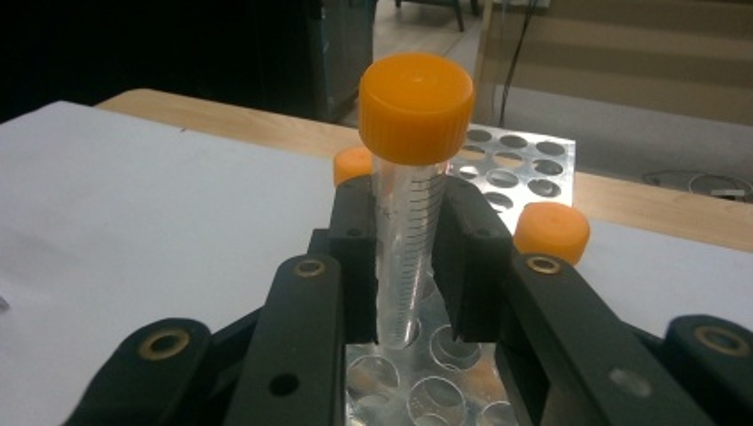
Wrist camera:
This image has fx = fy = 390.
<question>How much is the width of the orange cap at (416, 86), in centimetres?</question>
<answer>Roughly 1.8 centimetres</answer>
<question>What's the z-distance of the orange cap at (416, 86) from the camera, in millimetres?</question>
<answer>Roughly 60 millimetres</answer>
